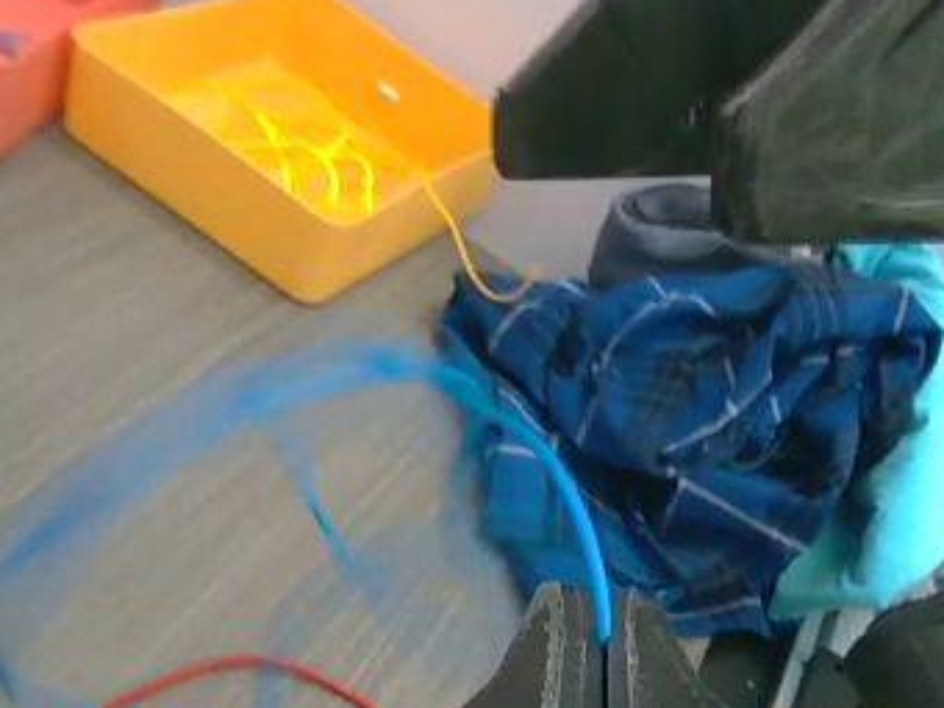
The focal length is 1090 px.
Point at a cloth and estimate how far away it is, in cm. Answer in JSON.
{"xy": [712, 403], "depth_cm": 55.6}
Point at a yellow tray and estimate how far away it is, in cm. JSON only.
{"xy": [267, 112], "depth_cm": 69.5}
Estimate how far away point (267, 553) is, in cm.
47.5
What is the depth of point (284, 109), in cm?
70.8
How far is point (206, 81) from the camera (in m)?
0.684
